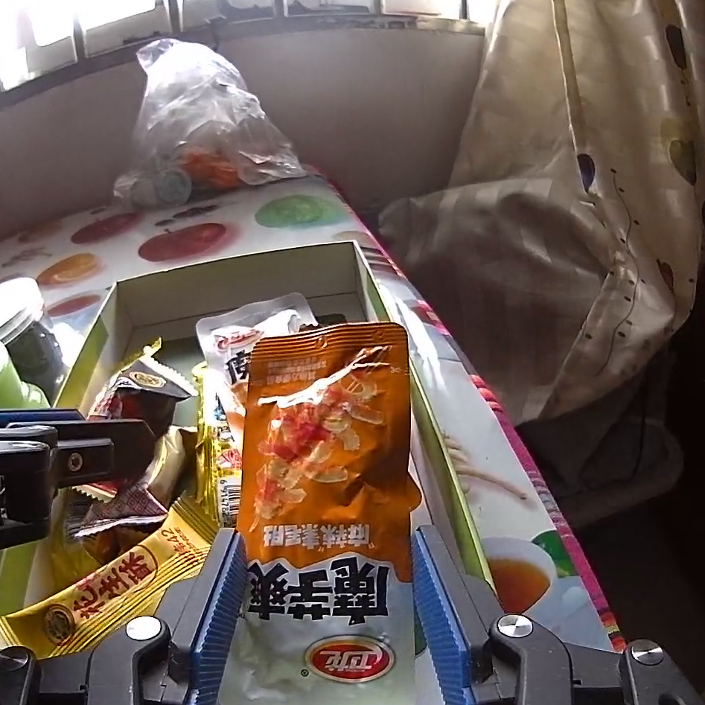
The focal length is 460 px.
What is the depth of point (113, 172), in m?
0.527
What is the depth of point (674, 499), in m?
0.599
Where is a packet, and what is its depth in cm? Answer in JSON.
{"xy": [323, 651], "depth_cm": 10.9}
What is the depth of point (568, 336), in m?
0.465
